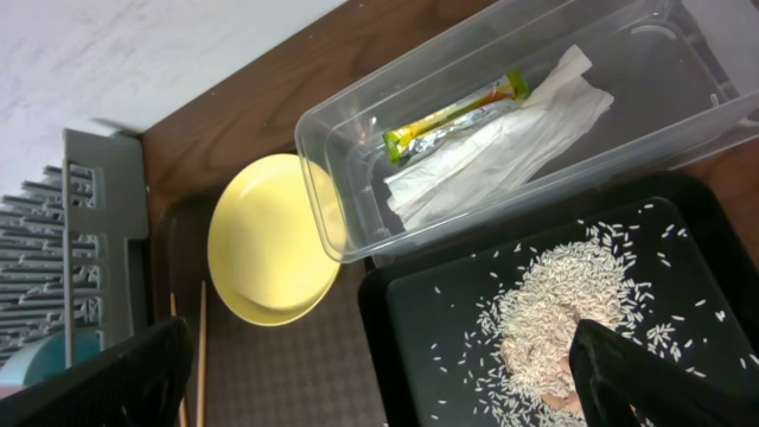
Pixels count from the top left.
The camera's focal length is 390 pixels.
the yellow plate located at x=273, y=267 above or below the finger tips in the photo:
above
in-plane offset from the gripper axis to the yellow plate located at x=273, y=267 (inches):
4.6 to the left, 6.5 down
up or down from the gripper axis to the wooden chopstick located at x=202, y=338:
down
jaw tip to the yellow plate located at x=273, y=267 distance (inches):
14.0
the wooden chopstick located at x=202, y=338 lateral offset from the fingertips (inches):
8.2 to the left
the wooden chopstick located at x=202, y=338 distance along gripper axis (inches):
11.0
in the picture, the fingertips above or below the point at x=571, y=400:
above
